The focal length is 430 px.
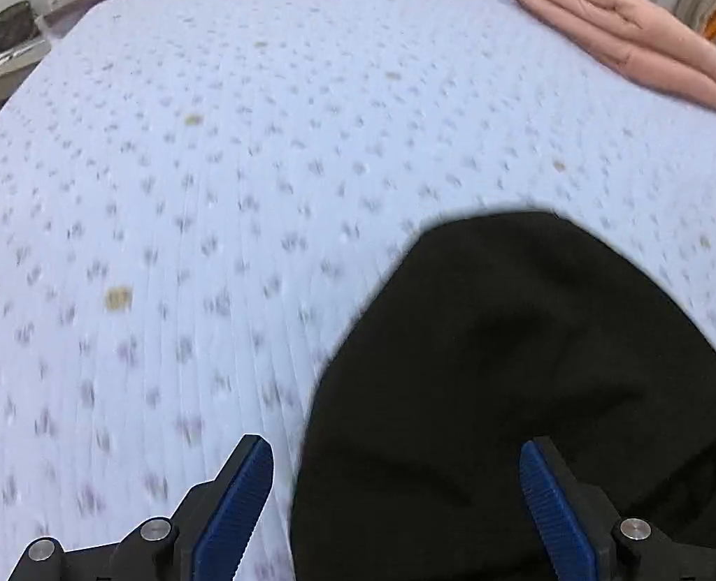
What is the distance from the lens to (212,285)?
10.19 inches

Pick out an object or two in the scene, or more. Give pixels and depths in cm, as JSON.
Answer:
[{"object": "folded pink padded blanket", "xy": [626, 33], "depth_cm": 66.7}]

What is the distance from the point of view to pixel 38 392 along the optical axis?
19.8 centimetres

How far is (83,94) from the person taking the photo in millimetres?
419

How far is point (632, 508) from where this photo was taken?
0.156 m

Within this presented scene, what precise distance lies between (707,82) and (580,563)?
4.001ft

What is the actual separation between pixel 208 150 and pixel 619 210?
394mm

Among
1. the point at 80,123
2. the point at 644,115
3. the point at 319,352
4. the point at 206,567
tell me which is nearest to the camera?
the point at 206,567

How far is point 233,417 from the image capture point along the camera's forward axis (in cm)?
20.9

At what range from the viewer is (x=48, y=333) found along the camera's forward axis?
22.3 centimetres

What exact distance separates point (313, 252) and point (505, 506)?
0.636 feet

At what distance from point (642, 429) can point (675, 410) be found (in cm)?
2.7

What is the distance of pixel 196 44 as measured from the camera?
51.6cm

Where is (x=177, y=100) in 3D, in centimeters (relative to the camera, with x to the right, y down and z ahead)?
(-19.6, -20.6, 40.6)

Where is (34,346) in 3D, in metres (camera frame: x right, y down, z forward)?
(-0.206, 0.029, 0.216)

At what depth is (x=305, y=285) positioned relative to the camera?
0.267 metres

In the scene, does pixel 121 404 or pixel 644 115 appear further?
pixel 644 115

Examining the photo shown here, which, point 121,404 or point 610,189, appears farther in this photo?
point 610,189
